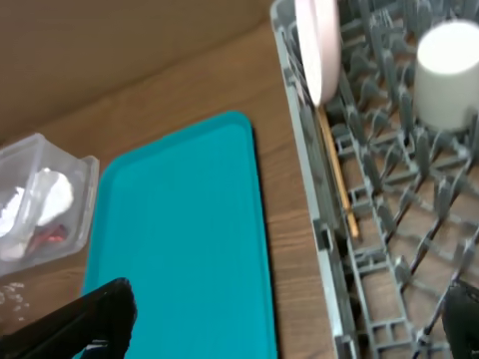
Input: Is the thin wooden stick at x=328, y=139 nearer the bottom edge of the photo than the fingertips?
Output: no
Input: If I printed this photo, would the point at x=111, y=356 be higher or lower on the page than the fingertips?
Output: lower
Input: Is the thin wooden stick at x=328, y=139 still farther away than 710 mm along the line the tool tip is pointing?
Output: no
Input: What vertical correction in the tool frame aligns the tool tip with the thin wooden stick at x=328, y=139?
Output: down by 50 mm
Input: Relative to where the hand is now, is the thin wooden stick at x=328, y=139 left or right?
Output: right
